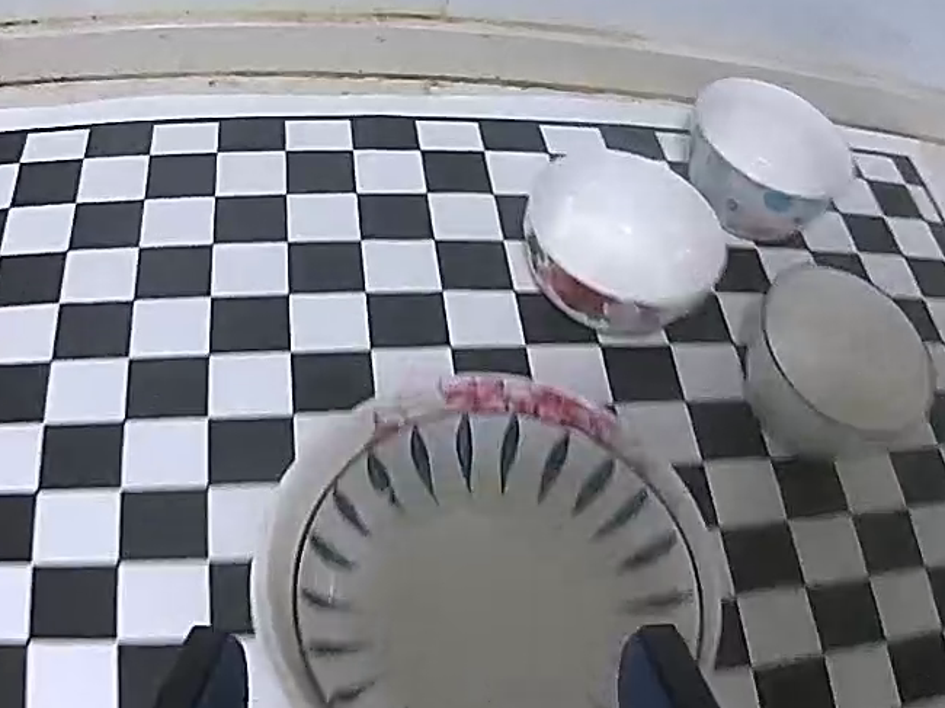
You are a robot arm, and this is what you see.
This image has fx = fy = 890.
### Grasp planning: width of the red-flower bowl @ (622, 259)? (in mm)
It measures about 113 millimetres.

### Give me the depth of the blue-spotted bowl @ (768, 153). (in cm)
Around 53.8 centimetres.

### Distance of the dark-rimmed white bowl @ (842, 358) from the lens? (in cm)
That's 46.0 centimetres.

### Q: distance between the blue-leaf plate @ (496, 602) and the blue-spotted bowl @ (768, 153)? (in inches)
~13.7 inches

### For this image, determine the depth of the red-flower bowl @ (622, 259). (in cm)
Estimated at 47.7 centimetres.

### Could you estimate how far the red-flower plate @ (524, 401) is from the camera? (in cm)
Maybe 43.0 centimetres.

